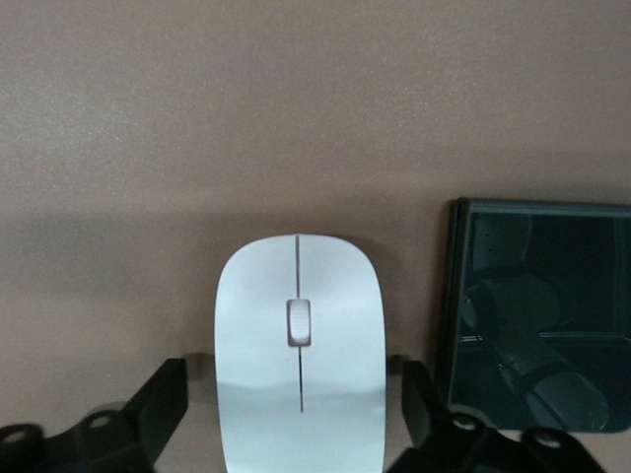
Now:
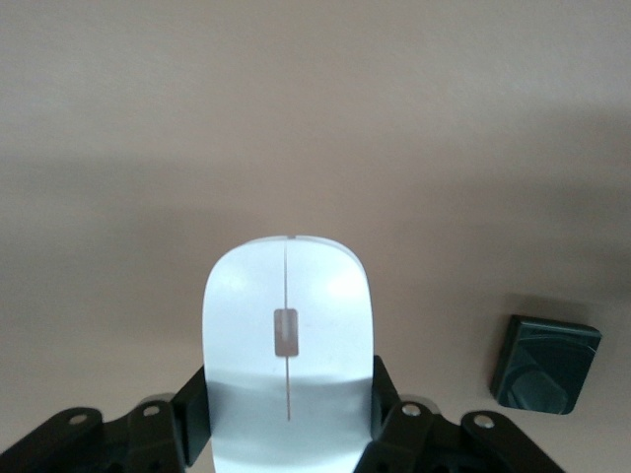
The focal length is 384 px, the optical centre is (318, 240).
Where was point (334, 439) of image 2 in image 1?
moved
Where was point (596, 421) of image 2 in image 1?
out of view
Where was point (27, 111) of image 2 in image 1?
out of view
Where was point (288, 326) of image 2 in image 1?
moved
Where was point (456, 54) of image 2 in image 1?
out of view
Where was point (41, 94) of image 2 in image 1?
out of view
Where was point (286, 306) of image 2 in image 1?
moved
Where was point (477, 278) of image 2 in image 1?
[348, 112]
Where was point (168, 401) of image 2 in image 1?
on the gripper
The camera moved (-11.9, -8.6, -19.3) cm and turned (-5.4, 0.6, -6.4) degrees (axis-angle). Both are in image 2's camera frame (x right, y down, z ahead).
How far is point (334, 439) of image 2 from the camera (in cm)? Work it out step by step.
In image 1: it moved, so can't triangulate
Depth by eye: about 12.9 cm
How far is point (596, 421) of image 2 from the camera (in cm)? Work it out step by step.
In image 1: out of view, so can't triangulate
Depth by eye: about 35.5 cm
